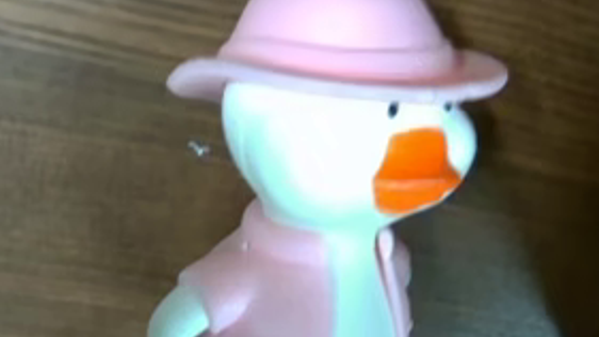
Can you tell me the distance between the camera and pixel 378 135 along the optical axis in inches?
5.08

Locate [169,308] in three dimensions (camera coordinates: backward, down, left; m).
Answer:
(-0.145, 0.030, 0.028)

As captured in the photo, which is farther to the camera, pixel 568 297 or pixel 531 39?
pixel 568 297

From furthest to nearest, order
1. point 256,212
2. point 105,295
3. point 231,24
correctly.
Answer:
point 105,295 → point 231,24 → point 256,212

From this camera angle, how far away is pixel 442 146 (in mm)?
134

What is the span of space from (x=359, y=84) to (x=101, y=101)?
0.253 ft

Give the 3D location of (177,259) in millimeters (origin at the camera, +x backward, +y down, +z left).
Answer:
(-191, 25, 34)

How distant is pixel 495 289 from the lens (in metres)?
0.199

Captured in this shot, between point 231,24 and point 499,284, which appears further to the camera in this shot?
point 499,284

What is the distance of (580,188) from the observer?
0.188 metres

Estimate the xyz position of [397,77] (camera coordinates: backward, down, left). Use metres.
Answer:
(-0.128, -0.016, -0.018)

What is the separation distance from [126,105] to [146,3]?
0.085ft

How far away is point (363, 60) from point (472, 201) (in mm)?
75

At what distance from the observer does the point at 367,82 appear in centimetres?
12.7

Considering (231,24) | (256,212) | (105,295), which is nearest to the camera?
(256,212)

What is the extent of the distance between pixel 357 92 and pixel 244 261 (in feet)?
0.146

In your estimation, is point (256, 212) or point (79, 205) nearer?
point (256, 212)

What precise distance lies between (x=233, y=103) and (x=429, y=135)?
3.8 centimetres

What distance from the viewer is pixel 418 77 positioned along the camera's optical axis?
0.425 ft

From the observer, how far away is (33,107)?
0.174m

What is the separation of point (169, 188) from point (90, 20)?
4.7 cm

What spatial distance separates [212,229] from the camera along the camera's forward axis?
0.188 m

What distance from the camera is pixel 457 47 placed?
17.2 centimetres
